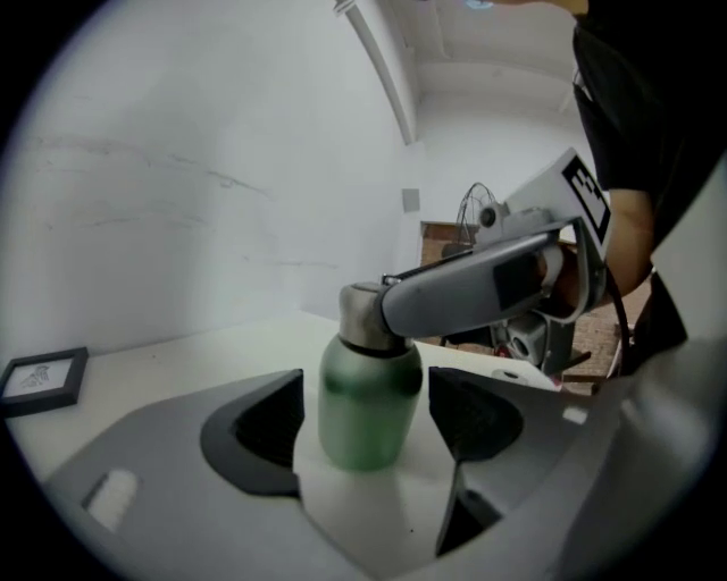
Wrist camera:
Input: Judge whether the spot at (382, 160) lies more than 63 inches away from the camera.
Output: no
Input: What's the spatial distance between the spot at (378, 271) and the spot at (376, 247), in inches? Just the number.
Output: 6.5
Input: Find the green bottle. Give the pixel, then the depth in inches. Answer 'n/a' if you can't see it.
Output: (366, 397), 3.0 inches
